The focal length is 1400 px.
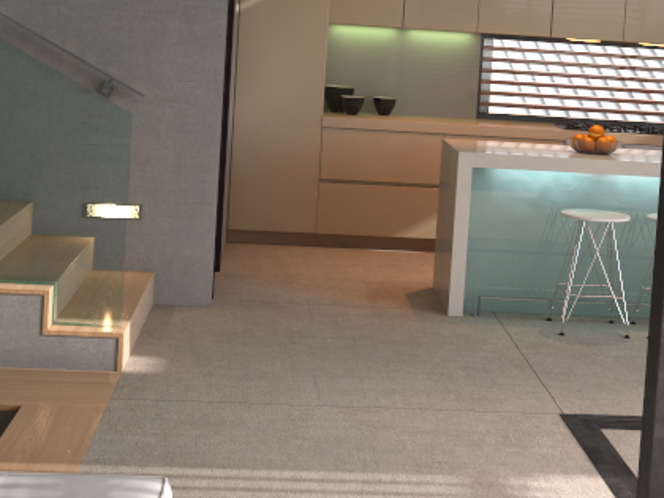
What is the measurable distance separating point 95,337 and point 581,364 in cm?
228

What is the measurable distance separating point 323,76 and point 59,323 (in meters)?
3.71

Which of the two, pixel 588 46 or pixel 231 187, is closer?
pixel 231 187

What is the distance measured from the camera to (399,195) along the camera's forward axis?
9.60 metres

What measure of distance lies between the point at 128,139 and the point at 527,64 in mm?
4818

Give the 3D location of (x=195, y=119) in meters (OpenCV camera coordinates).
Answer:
(-0.72, -0.69, 7.43)

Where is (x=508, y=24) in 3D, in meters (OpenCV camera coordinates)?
(1.23, -1.57, 9.65)

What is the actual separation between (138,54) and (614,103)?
169 inches

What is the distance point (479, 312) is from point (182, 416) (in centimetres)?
251

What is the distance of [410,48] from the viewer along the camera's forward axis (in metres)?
10.0

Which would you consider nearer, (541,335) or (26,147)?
(26,147)

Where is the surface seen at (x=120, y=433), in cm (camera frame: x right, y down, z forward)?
(-77, 67, 533)

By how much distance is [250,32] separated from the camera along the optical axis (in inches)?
369

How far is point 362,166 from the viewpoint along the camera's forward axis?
31.4 ft

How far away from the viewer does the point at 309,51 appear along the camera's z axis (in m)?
9.41

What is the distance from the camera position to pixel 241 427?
5471 millimetres

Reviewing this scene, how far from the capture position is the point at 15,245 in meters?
6.18

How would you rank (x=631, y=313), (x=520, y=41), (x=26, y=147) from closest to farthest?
(x=26, y=147)
(x=631, y=313)
(x=520, y=41)

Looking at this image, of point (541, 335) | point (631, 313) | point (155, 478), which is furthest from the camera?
point (631, 313)

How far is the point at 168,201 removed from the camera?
295 inches

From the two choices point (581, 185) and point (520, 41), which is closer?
point (581, 185)

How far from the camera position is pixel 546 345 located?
23.2 feet

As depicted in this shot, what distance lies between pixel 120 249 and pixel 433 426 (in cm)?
161
